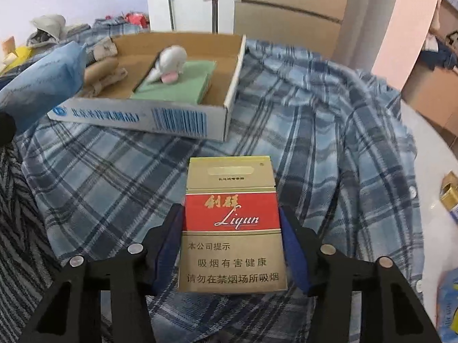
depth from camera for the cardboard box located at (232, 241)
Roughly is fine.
10cm

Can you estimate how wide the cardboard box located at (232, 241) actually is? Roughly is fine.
5cm

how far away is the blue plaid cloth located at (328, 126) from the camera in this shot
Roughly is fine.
20cm

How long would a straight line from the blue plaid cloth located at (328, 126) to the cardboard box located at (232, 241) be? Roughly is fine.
16cm

